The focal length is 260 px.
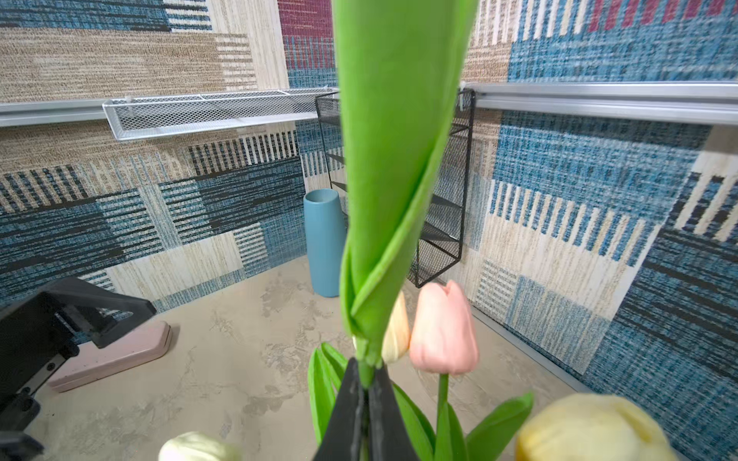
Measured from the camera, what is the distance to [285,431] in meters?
0.367

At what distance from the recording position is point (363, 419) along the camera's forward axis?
72 millimetres

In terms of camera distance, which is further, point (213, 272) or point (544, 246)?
point (213, 272)

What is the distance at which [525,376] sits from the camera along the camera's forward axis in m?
0.413

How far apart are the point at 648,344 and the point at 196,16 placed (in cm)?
88.2

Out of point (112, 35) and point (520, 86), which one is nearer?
point (520, 86)

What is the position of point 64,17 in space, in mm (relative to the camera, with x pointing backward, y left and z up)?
(-410, 474, 311)

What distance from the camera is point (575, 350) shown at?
1.375ft

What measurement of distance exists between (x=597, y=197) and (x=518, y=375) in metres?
0.277

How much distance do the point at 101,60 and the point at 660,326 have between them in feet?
3.024

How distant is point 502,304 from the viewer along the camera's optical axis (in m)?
0.509

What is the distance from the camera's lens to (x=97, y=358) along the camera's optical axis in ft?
1.476

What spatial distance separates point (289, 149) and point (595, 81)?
1.979ft

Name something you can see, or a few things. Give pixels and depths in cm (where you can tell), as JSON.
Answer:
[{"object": "pink tulip", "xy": [443, 331], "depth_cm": 12.7}, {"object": "leaf", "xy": [395, 160]}]

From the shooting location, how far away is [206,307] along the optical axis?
583 millimetres

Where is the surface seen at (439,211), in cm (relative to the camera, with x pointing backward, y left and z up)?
(-56.3, -16.0, 3.1)

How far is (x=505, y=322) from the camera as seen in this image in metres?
0.511

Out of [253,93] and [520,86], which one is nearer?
[520,86]
